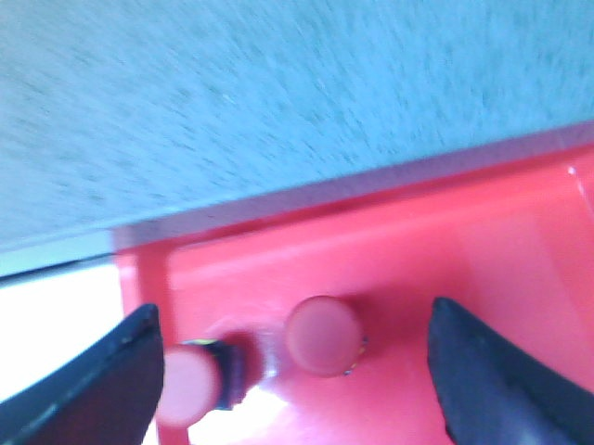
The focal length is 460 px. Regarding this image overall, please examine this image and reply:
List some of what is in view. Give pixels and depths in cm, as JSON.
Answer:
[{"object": "red tray", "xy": [483, 251], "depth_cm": 29.9}]

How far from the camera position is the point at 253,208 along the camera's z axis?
241 millimetres

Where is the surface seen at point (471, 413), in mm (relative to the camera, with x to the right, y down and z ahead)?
(35, 40, 92)

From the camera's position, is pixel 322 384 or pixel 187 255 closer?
pixel 322 384

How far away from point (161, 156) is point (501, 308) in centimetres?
22.4

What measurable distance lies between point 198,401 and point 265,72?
166mm

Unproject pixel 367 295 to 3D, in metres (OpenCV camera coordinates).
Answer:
(0.047, 0.054, 0.297)

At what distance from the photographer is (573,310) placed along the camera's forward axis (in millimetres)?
286

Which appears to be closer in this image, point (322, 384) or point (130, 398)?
point (130, 398)

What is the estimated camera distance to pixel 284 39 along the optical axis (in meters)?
0.244

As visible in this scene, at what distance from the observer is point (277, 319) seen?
0.298 metres

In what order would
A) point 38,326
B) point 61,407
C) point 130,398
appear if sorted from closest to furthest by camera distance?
point 61,407
point 130,398
point 38,326

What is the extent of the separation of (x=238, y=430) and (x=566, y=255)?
0.234 m

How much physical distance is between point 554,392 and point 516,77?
19.7 cm

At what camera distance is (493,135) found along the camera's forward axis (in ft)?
0.736

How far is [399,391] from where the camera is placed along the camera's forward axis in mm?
282

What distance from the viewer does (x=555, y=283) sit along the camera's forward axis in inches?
11.44

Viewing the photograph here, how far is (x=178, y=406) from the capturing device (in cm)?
21.5
